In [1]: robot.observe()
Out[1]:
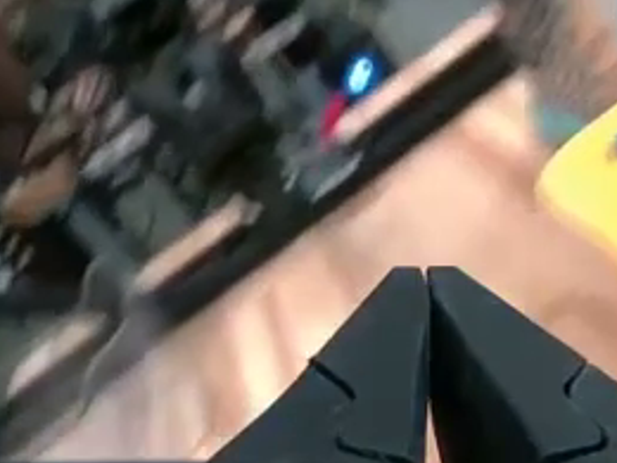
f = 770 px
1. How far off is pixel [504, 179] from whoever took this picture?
Approximately 22.4 in.
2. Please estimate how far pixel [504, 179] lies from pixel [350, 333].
Around 20.0 in.
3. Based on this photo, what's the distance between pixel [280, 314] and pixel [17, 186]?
My estimate is 47.2 in.
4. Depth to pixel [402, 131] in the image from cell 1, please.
27.8 in.
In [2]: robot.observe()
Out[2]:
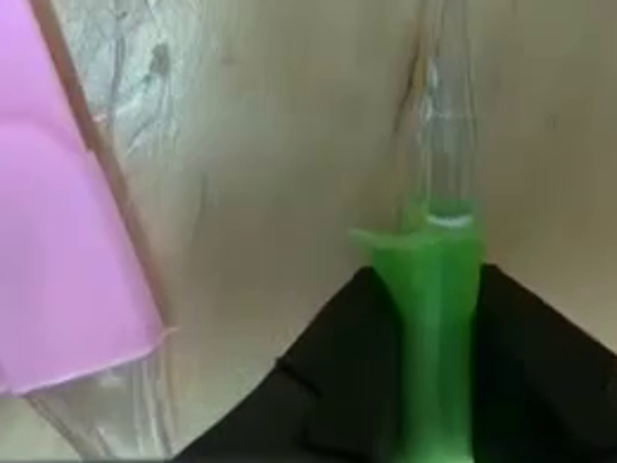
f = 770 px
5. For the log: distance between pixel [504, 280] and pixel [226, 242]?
Estimated: 1.4 in.
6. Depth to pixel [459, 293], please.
Around 3.7 in.
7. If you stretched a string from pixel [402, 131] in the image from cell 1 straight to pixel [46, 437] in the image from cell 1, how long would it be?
The distance is about 16.5 in.
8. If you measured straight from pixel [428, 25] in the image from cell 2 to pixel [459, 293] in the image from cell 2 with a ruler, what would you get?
approx 1.3 in
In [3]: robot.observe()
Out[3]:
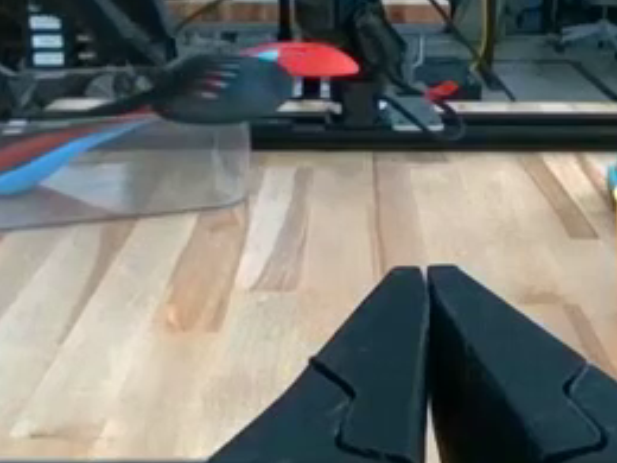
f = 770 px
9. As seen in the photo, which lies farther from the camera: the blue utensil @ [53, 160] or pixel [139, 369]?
The blue utensil @ [53, 160] sits farther back.
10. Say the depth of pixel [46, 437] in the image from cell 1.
Approximately 28.2 in.
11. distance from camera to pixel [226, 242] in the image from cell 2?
4.0 in from the camera.
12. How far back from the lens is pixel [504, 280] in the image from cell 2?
It's about 3.8 in away.
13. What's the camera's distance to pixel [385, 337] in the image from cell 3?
Pixel [385, 337] in the image from cell 3 sits about 3.2 in away.
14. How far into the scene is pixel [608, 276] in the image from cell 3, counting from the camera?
20.0 in from the camera.
